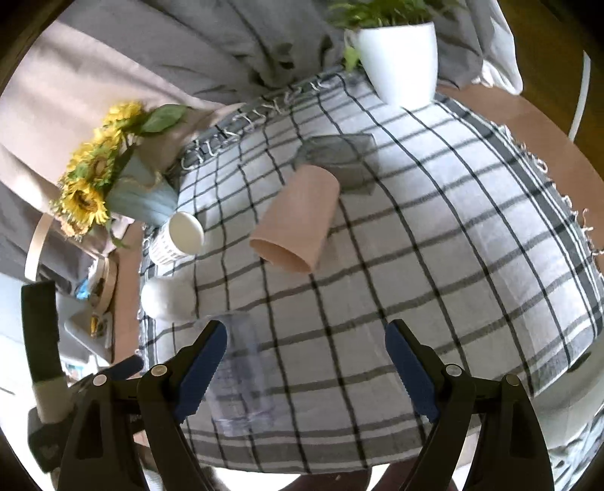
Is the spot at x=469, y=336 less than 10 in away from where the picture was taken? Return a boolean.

True

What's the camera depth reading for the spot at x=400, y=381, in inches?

6.9

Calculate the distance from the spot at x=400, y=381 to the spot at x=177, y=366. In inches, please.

7.2

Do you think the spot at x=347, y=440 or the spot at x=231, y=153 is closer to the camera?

spot at x=347, y=440

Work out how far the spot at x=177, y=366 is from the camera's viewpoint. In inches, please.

2.9

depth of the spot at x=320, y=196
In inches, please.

9.0

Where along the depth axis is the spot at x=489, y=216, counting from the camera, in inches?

7.6

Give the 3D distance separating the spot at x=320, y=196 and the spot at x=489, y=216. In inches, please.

7.5

